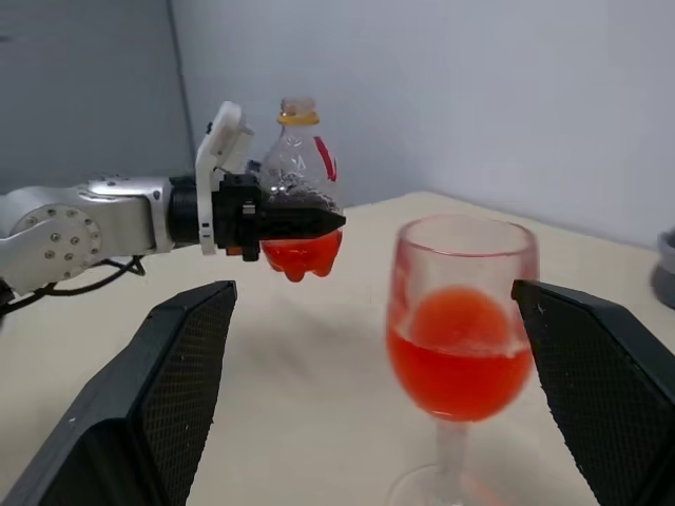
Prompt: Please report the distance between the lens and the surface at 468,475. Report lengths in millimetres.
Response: 270

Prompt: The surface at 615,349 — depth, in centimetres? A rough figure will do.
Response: 7

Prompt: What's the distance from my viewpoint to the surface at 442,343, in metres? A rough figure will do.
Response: 0.17

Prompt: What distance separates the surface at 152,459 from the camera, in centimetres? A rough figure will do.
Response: 6

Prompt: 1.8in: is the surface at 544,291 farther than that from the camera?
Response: Yes.

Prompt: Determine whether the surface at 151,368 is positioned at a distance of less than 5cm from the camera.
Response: No.

